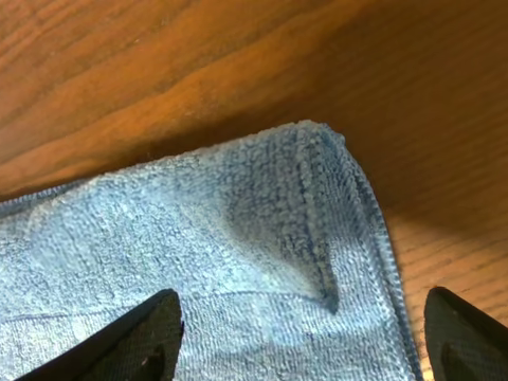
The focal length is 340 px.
How much up or down, in gripper terms, separates the jaws' aim from the blue cloth at [239, 222]?
=> up: 0.013 meters
Compute the lateral displacement of the blue cloth at [239, 222] from the center of the fingertips.
=> left: 0.020 meters
From this vantage point, how far off is the blue cloth at [239, 222]?
=> approx. 0.115 meters
